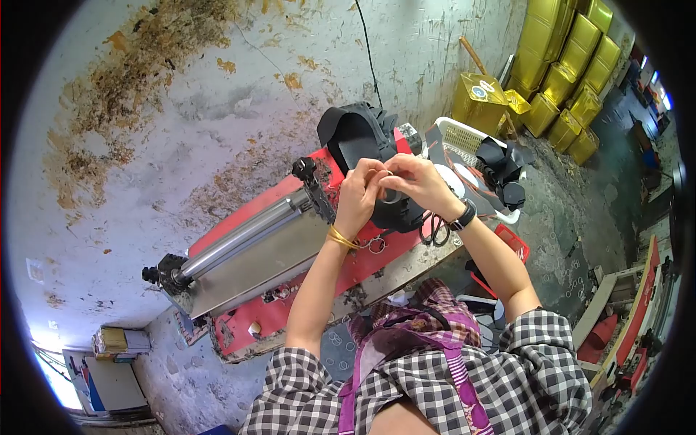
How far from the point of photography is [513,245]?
3.562 ft

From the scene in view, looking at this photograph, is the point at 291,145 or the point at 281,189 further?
the point at 291,145

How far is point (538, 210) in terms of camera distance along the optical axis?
118.6cm

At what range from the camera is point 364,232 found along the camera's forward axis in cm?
57.4

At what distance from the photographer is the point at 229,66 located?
0.487m

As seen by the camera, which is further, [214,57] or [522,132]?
[522,132]

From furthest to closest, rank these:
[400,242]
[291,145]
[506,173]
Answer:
[291,145] → [506,173] → [400,242]

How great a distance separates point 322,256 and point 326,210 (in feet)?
0.395

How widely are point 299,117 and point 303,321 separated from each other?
776mm

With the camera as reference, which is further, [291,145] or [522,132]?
[522,132]

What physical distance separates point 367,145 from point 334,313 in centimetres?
45.9

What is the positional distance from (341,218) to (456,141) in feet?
2.892

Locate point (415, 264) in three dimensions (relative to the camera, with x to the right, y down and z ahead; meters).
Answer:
(0.187, 0.133, 0.594)

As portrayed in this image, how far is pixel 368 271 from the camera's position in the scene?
612 mm

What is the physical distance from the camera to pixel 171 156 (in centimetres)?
59.6

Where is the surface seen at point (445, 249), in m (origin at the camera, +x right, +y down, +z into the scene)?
(0.276, 0.095, 0.594)

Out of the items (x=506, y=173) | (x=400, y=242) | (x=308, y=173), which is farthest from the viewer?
(x=506, y=173)

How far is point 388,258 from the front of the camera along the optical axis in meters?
0.616

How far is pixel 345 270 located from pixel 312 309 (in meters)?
0.318

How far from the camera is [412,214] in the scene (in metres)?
0.446

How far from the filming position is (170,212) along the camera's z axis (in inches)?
30.73

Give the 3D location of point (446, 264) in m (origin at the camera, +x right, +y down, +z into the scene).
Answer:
(0.585, 0.284, 1.225)

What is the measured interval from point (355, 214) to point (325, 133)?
233 millimetres
